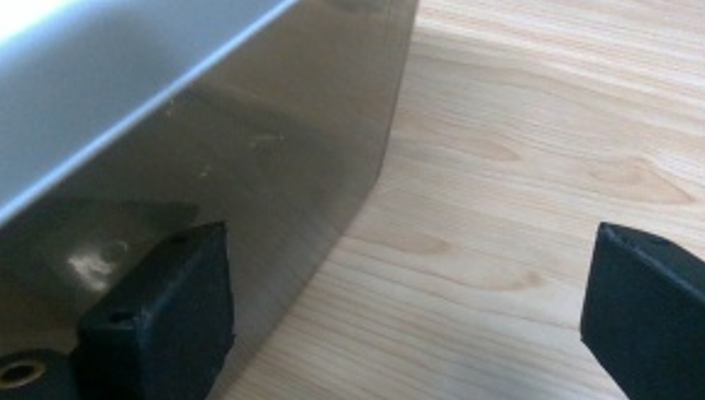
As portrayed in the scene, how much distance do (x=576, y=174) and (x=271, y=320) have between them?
135 millimetres

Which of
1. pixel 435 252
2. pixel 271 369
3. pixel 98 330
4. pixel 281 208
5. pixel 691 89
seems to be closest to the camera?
pixel 98 330

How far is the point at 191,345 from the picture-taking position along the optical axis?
7.8 centimetres

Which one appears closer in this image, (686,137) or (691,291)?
(691,291)

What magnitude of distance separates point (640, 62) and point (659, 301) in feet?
0.751

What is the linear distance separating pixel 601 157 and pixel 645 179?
0.063ft

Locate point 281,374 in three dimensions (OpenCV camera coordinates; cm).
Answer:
(-2.1, 5.3, 15.9)

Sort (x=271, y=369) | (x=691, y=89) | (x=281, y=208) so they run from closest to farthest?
(x=281, y=208)
(x=271, y=369)
(x=691, y=89)

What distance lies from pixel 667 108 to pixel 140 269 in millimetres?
246

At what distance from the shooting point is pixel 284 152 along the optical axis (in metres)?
0.119

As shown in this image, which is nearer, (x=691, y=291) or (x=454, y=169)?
(x=691, y=291)

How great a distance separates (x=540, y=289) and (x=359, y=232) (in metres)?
0.066

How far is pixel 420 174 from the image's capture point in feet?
0.712

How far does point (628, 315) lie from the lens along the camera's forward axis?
8.8cm

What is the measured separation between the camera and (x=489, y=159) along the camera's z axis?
22.2 centimetres

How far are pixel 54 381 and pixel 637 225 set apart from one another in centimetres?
19.7

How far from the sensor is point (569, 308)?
17.2 centimetres

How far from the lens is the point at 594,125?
23.6 centimetres

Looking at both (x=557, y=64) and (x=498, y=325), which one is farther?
(x=557, y=64)

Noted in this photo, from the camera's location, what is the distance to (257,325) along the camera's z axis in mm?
158

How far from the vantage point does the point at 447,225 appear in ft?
0.650

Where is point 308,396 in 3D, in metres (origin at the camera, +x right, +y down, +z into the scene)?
(-0.013, 0.058, 0.154)

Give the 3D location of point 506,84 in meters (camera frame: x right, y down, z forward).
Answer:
(0.074, -0.055, 0.259)
